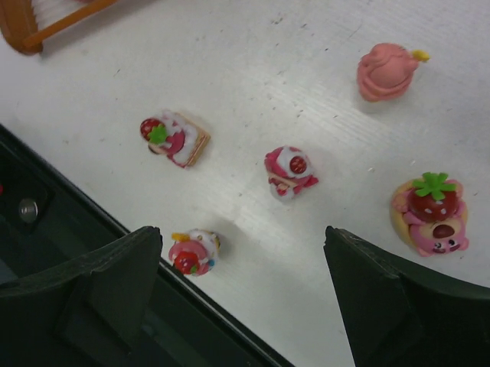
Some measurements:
What's the along-axis gap between the gripper tips and the toys at (x=289, y=172)? Round it.
Answer: About 7 cm
Follow the gripper's pointing line: does it get within 4.4 cm of the toys at (x=289, y=172)? Reply YES or NO.
Answer: NO
